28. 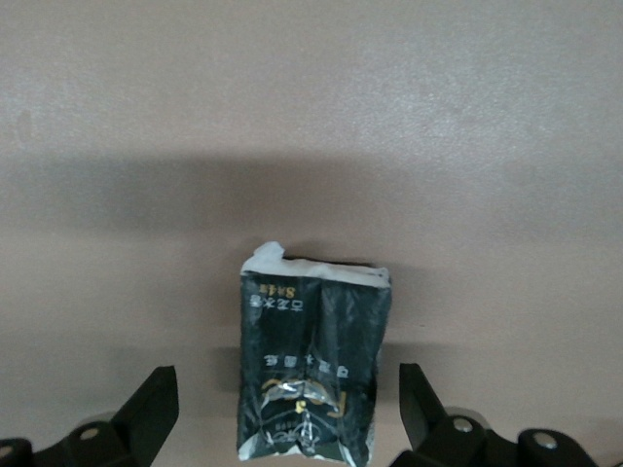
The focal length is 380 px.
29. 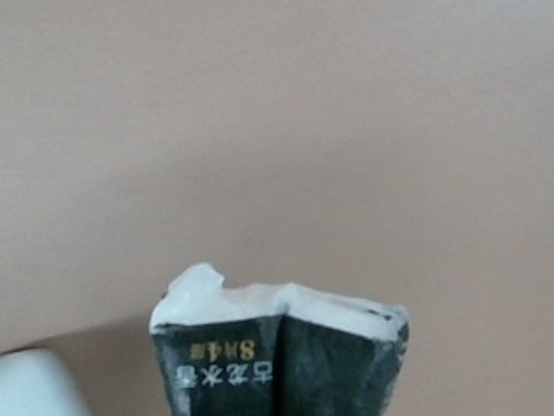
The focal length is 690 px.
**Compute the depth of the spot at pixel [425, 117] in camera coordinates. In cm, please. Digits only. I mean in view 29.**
36.2

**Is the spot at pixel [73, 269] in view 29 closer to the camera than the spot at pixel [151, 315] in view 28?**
no

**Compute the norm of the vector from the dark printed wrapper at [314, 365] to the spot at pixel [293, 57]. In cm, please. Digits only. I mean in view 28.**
10.5

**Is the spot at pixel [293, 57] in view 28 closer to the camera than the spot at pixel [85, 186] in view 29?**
yes

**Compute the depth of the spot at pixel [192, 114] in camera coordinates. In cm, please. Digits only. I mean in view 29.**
38.3

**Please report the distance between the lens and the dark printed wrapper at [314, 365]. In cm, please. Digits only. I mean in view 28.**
12.6

